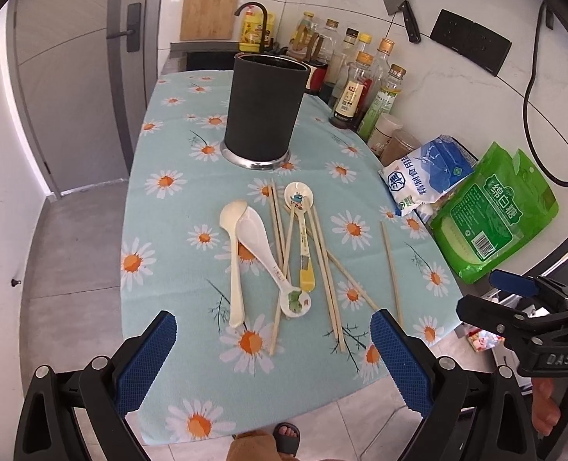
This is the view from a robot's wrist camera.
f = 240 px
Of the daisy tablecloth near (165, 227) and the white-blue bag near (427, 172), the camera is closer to the daisy tablecloth.
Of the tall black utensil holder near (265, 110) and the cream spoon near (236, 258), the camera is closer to the cream spoon.
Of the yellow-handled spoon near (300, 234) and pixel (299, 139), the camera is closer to the yellow-handled spoon near (300, 234).
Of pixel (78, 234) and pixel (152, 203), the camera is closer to pixel (152, 203).
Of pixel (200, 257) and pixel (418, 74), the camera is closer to pixel (200, 257).
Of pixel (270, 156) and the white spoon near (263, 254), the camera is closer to the white spoon near (263, 254).
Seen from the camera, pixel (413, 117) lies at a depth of 435 mm.
